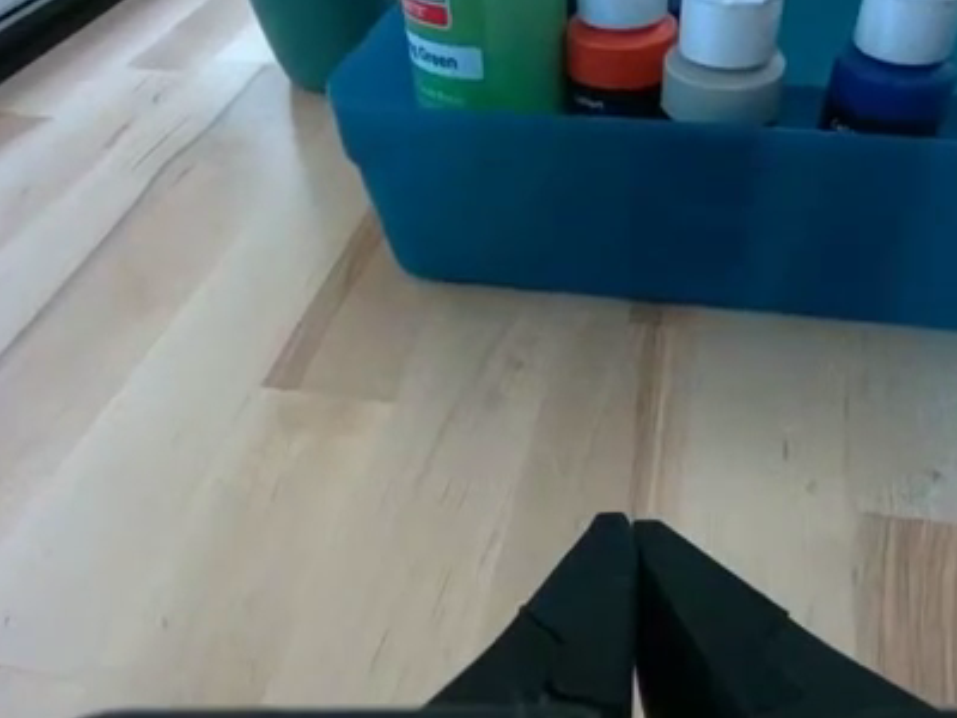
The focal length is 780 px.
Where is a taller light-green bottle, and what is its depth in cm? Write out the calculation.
Position in the image: (486, 22)
Edge pixels: (410, 44), (563, 44)
Apparent size = 563 - 410 = 153 px
Actual size ≈ 4.5 cm
Distance = focal length × actual size / apparent size = 780 × 4.5 / 153 = 22.9 cm
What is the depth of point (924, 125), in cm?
21.5
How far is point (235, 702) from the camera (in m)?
0.18
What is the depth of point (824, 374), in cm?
24.0
